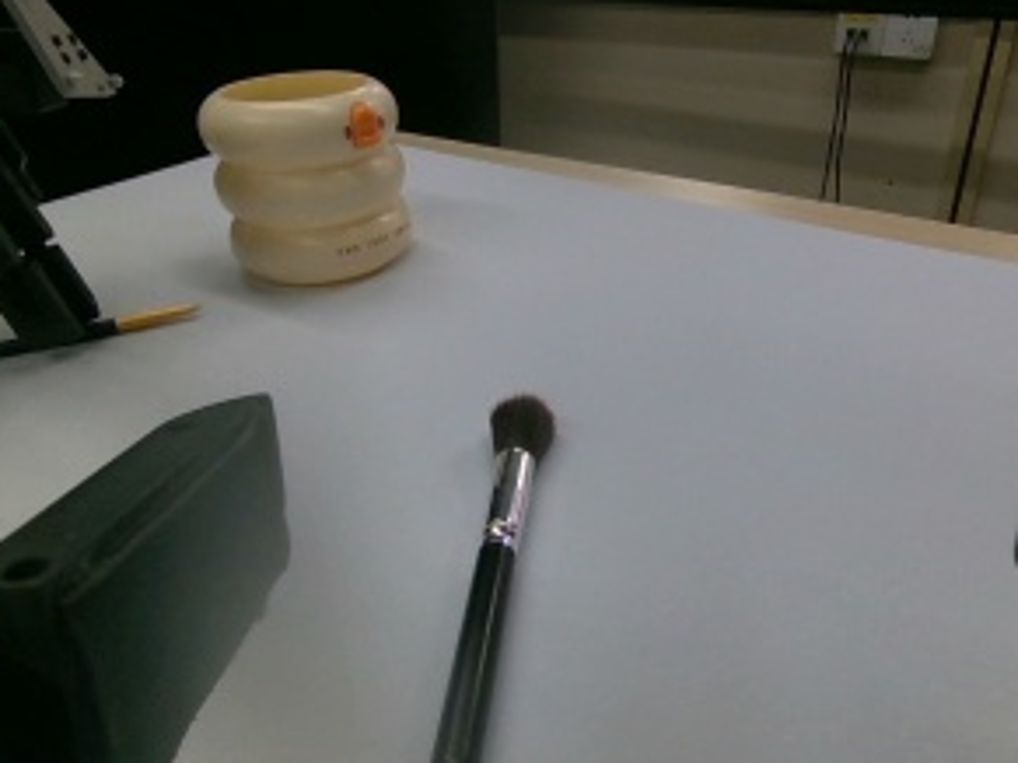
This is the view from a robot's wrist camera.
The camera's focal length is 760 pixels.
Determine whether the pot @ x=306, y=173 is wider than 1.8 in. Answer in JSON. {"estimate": true}
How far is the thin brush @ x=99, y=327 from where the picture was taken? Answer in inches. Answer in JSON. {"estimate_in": 14.7}
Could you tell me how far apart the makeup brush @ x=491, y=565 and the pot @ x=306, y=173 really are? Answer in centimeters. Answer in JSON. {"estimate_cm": 25.2}
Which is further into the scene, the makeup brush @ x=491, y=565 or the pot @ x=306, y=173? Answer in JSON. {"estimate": "pot"}
